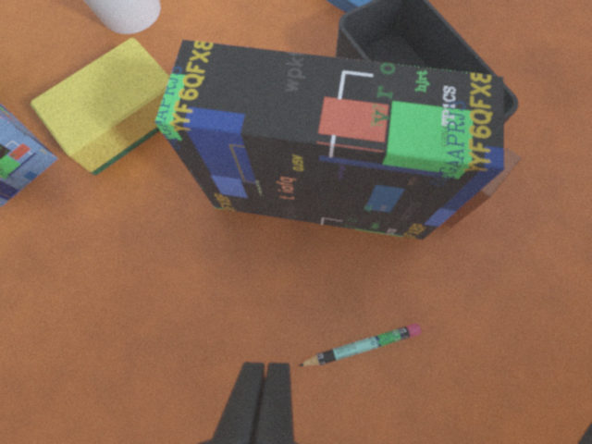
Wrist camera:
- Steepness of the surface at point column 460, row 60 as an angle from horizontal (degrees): 90
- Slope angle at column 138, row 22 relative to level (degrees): 82
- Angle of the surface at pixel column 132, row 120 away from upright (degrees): 0
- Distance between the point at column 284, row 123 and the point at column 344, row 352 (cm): 16.3
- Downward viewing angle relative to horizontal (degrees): 72
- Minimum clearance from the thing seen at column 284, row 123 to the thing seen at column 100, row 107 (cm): 5.7
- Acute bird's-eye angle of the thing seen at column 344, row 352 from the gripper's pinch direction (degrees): 17
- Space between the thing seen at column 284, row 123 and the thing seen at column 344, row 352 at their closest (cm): 6.4
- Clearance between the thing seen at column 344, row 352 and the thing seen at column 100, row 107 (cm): 22.5
